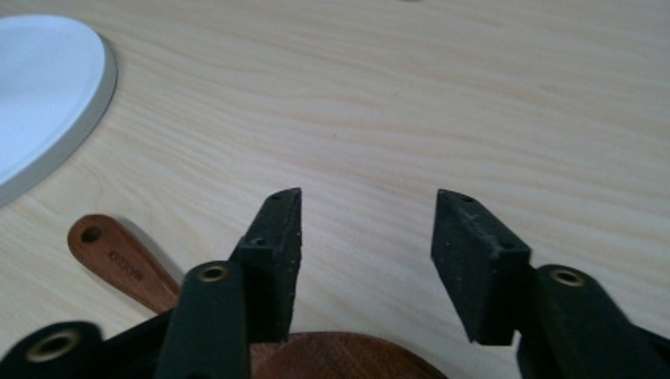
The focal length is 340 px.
Question: how far away is the point at x=210, y=57 from the spoon @ x=127, y=264
A. 16.6 cm
B. 32.6 cm
C. 8.5 cm
Answer: A. 16.6 cm

Question: In this picture, how far from the camera is the point at x=150, y=30?
A. 13.0 cm
B. 28.5 cm
Answer: B. 28.5 cm

Question: Which object lies further away from the lens, the point at x=210, y=57 or the spoon @ x=127, y=264?
A. the point at x=210, y=57
B. the spoon @ x=127, y=264
Answer: A. the point at x=210, y=57

Question: For the point at x=609, y=195 and the point at x=509, y=297, whose distance to the camera is larger?
A. the point at x=509, y=297
B. the point at x=609, y=195
Answer: B. the point at x=609, y=195

Question: What is the depth value of the point at x=316, y=131?
A. 111.7 cm
B. 20.6 cm
C. 63.6 cm
D. 36.2 cm
Answer: B. 20.6 cm

